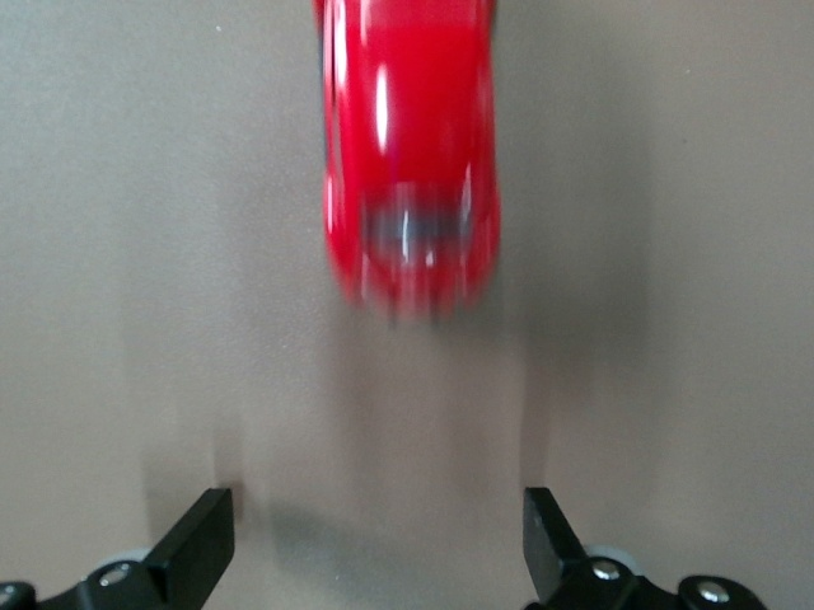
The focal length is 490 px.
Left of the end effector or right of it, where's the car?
right

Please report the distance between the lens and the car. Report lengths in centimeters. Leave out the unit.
10.9

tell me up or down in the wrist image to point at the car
up

